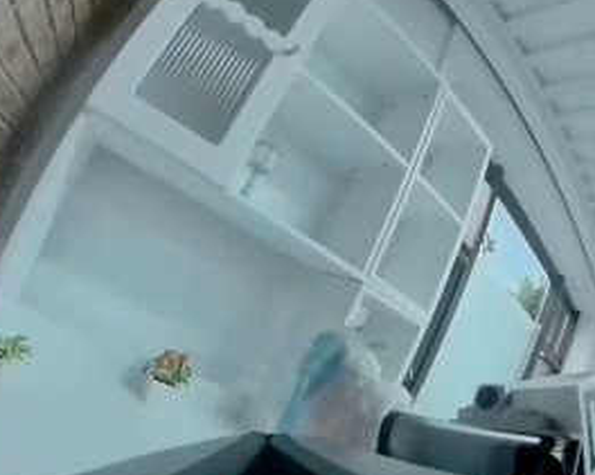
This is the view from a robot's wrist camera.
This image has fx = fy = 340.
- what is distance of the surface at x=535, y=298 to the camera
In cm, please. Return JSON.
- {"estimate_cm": 273.4}
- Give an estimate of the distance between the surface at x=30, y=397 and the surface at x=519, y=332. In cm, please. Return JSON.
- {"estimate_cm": 317.9}
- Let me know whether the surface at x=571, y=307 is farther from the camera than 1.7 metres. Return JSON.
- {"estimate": true}
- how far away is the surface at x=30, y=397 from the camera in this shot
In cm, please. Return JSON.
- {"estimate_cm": 45.2}
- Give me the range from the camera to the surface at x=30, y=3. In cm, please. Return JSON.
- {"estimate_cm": 35.0}
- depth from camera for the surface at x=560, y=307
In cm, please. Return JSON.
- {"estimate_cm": 312.6}
